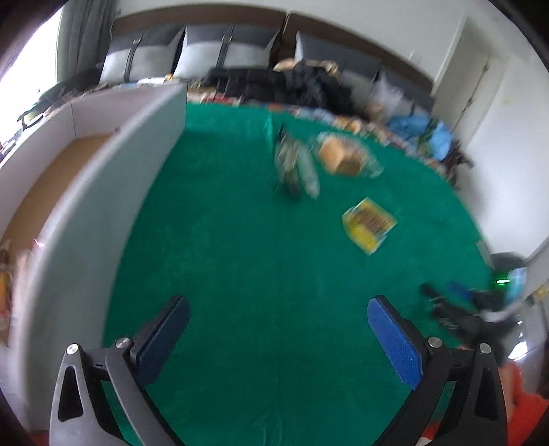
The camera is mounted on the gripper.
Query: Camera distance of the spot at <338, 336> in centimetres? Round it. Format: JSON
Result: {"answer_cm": 20}
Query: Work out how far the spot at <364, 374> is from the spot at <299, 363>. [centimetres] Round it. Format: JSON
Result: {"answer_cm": 8}
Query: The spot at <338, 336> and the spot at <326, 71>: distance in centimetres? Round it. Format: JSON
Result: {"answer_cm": 109}
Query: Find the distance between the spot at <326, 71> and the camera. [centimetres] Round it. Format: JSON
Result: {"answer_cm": 78}
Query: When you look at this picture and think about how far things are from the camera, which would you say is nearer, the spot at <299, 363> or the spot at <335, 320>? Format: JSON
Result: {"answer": "spot at <299, 363>"}
